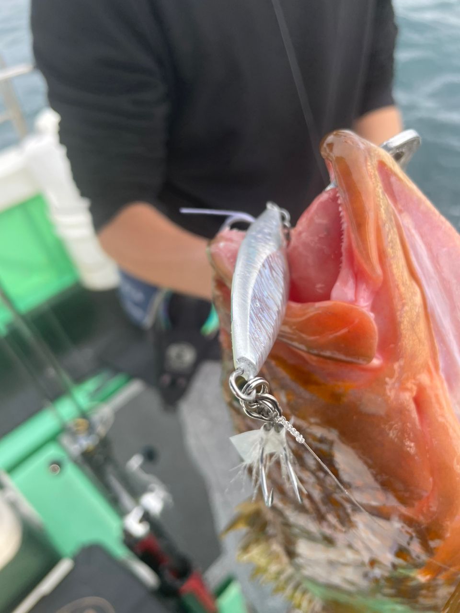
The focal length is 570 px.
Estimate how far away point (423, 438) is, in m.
0.35
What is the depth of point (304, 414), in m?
0.38
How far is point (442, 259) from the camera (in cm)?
37.7
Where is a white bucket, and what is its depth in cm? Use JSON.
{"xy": [68, 207], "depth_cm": 111.8}
